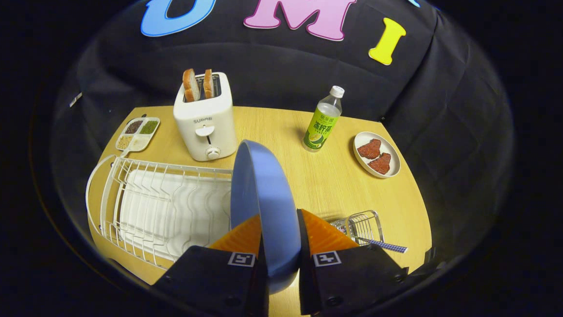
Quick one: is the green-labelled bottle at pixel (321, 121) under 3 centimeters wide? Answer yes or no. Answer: no
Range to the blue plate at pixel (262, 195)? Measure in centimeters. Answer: The depth is 10 centimeters.
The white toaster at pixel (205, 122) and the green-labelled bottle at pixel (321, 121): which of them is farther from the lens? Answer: My answer is the green-labelled bottle.
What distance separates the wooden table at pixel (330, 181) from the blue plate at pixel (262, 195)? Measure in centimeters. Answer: It comes to 31 centimeters.
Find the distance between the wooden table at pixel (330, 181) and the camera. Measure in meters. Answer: Roughly 0.38 meters from the viewpoint.
